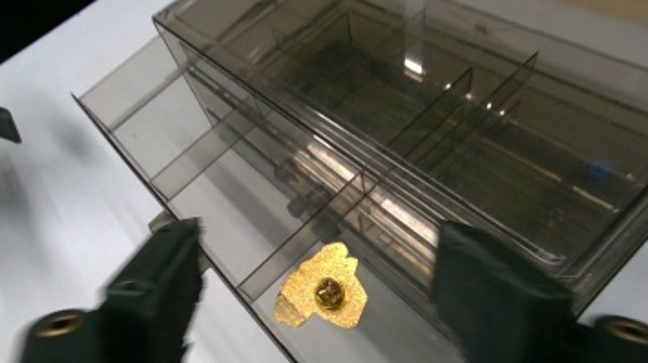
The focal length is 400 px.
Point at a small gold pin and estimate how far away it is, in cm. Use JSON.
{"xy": [322, 290], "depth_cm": 15.1}
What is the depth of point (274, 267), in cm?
15.2
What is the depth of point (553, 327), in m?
0.065
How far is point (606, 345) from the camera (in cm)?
6.1
